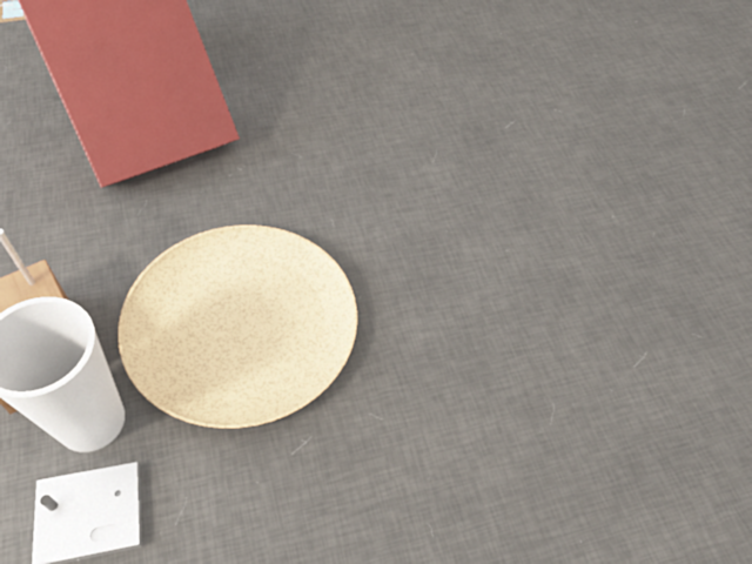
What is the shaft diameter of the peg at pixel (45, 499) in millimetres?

8

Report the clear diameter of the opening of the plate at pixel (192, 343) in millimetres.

180

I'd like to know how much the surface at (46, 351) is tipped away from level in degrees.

85

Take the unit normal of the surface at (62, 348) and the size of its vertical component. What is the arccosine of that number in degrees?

85

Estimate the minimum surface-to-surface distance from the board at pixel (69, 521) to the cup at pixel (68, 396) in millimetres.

17

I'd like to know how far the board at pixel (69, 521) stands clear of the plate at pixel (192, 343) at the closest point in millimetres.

39

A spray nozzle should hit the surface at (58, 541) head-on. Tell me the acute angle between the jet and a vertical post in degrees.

0

